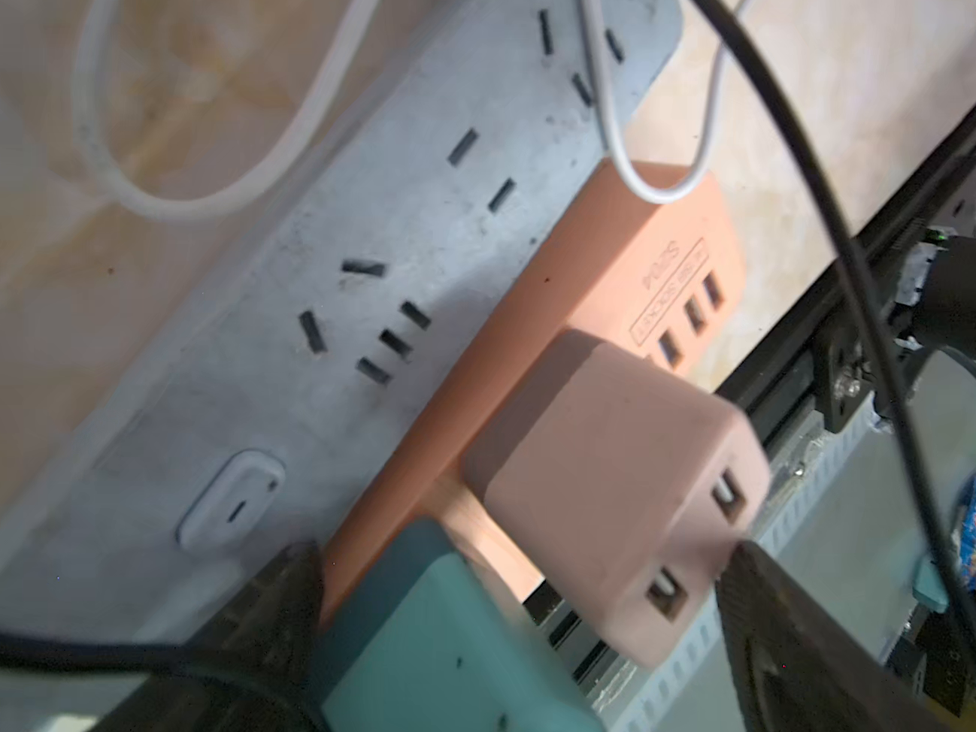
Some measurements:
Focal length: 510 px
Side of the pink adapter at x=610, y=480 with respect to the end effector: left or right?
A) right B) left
A)
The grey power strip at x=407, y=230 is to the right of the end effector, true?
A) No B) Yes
A)
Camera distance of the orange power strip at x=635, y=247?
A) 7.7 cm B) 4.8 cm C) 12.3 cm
C)
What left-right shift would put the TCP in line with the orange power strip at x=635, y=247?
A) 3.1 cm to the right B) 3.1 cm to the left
A)
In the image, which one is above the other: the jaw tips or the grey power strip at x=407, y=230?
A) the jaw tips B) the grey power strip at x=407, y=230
B)
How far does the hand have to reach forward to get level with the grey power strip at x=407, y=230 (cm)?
2.5 cm
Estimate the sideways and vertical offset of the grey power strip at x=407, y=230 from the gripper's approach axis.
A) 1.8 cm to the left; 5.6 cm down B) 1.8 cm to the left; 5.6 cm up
B)
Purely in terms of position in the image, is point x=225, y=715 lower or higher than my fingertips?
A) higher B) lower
B)
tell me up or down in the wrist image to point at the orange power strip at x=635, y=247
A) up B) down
A)
